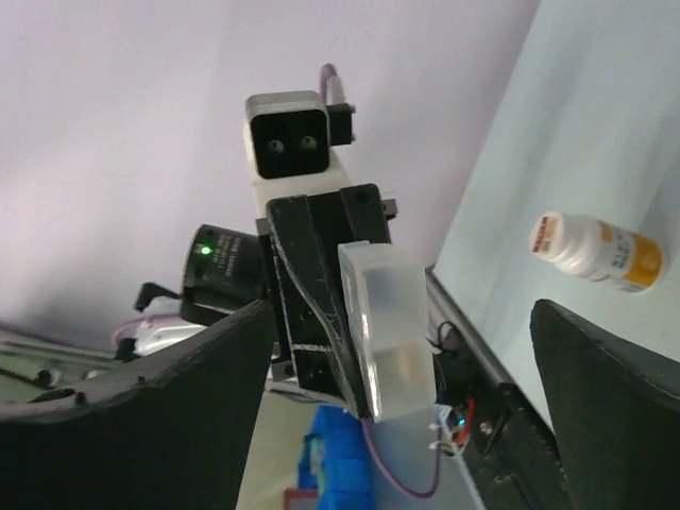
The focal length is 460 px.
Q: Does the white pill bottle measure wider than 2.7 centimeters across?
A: yes
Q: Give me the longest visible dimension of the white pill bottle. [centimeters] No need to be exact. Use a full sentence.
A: The length of the white pill bottle is about 11 centimeters.
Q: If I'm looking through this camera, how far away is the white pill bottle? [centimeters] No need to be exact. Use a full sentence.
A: From the lens, the white pill bottle is about 35 centimeters away.
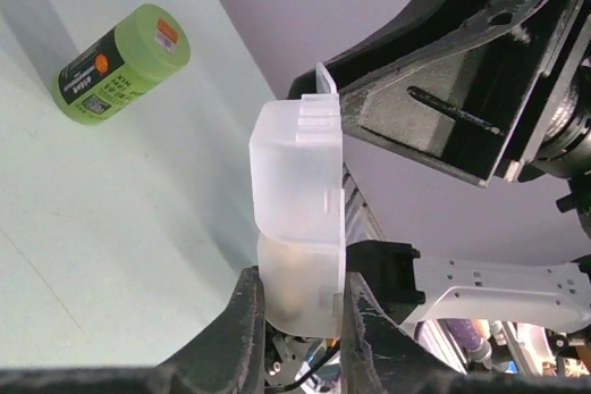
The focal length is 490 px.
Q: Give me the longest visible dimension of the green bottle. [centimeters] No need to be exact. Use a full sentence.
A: The length of the green bottle is about 12 centimeters.
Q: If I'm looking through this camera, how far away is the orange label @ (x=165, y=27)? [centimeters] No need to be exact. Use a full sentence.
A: From the lens, the orange label @ (x=165, y=27) is about 36 centimeters away.
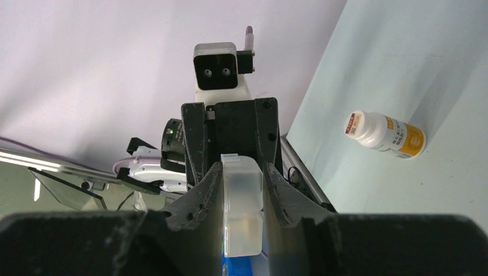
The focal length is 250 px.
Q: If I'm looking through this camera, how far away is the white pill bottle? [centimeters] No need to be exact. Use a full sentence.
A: From the lens, the white pill bottle is about 32 centimeters away.
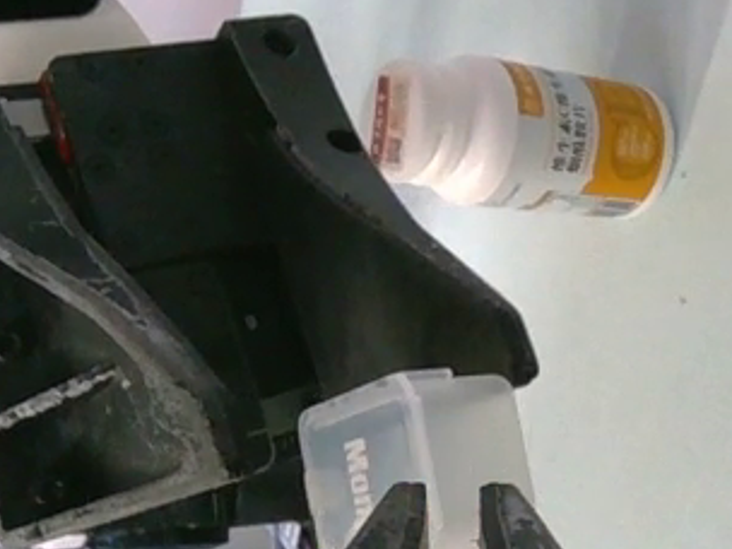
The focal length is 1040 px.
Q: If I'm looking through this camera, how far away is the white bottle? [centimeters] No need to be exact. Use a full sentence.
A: From the lens, the white bottle is about 33 centimeters away.
